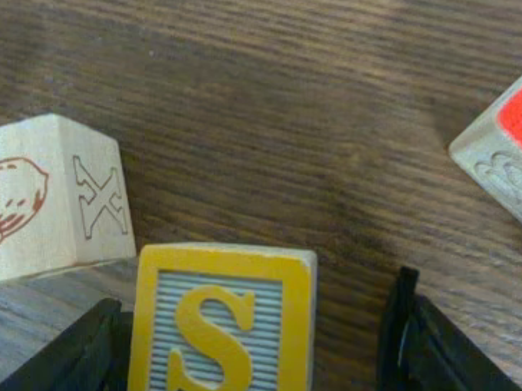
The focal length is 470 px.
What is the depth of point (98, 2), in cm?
13.1
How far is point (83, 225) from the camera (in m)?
0.093
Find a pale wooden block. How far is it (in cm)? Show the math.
Location: (30, 198)
Edge pixels: (13, 123), (41, 275)
Size in the image = √((41 − 13)² + (275 − 123)²) = 155 px
Actual size ≈ 3.1 cm
Depth = focal length × actual size ÷ size in the image = 470 × 3.1 ÷ 155 = 9.4 cm
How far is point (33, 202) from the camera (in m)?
0.091
